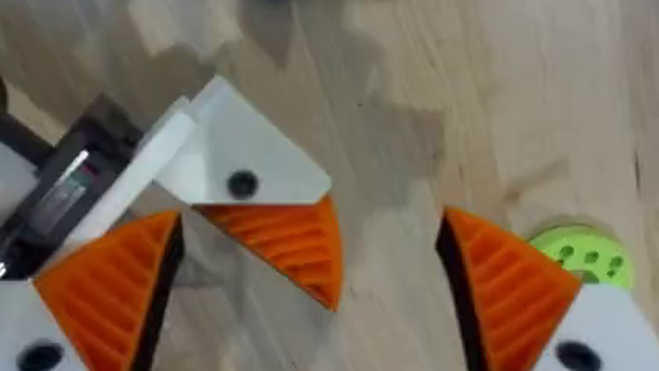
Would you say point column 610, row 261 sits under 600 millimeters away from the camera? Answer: yes
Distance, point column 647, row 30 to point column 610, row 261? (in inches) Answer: 6.0 inches
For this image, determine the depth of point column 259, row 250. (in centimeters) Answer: 21.4 centimeters
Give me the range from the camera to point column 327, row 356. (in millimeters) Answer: 428 millimeters
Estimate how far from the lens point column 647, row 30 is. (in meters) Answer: 0.362 meters
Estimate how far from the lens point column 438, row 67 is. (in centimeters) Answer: 35.6 centimeters
